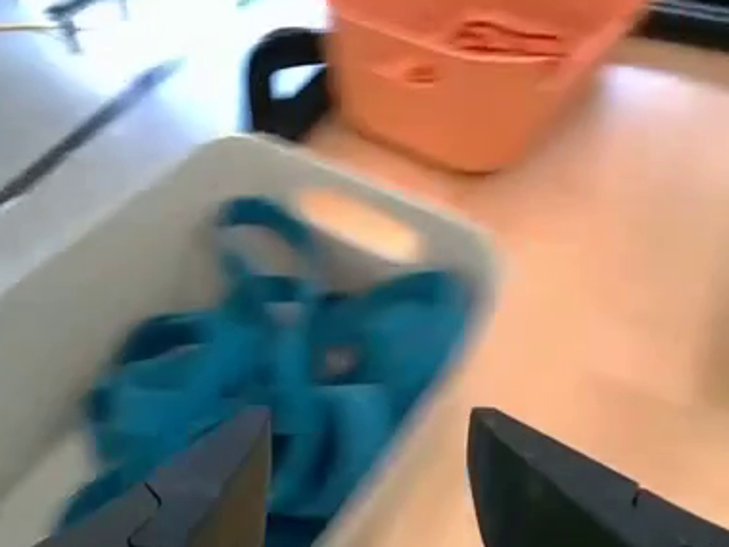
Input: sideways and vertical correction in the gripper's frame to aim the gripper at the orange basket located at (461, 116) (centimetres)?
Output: Right 6.5 centimetres, up 4.8 centimetres
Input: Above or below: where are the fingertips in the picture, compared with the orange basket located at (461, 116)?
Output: Below
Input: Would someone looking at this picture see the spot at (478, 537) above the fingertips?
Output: No
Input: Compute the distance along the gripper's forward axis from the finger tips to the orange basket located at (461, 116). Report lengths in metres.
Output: Around 0.248 metres
